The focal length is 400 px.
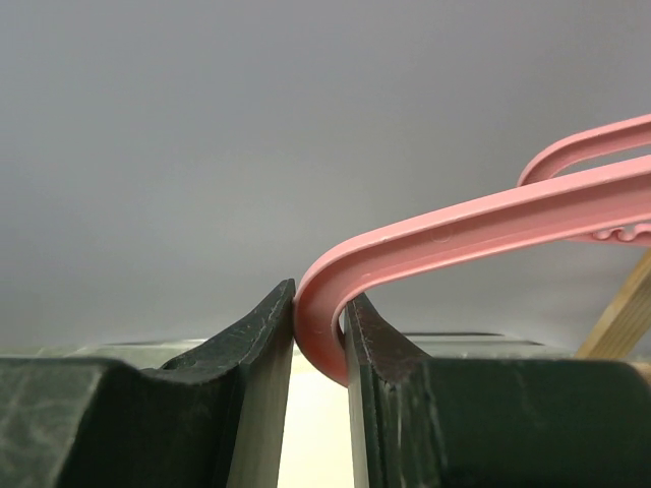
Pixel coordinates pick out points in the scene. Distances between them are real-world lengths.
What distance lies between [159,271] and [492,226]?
51.8cm

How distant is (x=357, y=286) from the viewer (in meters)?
0.116

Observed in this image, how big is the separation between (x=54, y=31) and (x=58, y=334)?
0.477 metres

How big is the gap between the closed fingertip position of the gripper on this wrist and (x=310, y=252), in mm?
365

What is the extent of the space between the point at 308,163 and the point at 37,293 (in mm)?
450

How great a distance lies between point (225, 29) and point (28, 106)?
0.712ft

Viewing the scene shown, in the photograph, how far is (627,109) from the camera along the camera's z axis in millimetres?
385

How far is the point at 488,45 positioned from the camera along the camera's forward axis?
34.9 centimetres

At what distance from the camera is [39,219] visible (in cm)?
48.0

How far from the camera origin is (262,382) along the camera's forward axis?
86 mm

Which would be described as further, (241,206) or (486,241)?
(241,206)

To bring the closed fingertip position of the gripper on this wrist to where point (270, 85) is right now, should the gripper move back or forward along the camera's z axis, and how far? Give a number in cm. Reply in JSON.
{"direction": "forward", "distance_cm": 22.8}

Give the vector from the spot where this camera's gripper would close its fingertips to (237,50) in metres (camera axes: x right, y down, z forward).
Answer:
(-0.081, -0.191, 0.207)

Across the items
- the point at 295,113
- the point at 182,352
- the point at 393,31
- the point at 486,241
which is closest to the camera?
the point at 486,241

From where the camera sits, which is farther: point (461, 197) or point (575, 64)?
point (461, 197)

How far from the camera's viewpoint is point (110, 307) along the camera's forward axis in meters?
0.585

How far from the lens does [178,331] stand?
0.621 metres

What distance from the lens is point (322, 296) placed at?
0.392ft

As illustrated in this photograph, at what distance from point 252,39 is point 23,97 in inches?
9.28

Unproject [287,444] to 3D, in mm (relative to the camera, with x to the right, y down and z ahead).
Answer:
(-52, 230, 450)

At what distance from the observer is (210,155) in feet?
1.393

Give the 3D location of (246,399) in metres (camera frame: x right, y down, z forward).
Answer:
(-0.016, 0.028, 0.071)

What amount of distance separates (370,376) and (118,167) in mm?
453

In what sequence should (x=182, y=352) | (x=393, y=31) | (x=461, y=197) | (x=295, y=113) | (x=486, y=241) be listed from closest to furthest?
1. (x=486, y=241)
2. (x=393, y=31)
3. (x=295, y=113)
4. (x=461, y=197)
5. (x=182, y=352)

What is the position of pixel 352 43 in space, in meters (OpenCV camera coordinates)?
(0.017, -0.176, 0.351)

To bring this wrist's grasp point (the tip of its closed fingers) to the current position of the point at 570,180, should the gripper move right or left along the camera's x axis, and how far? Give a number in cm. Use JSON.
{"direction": "right", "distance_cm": 6.1}

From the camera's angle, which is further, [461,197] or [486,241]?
[461,197]
